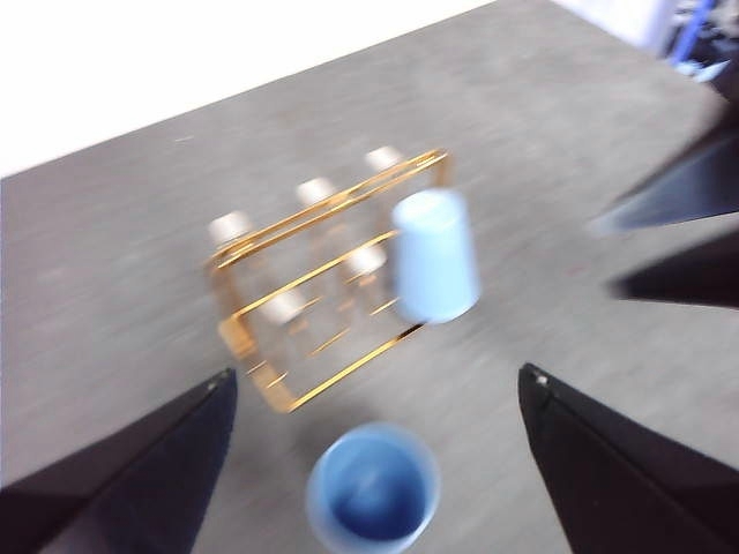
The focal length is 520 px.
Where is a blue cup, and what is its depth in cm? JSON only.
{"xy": [437, 283], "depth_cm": 48.9}
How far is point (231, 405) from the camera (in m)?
0.127
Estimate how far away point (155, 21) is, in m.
0.663
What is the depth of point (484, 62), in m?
0.876
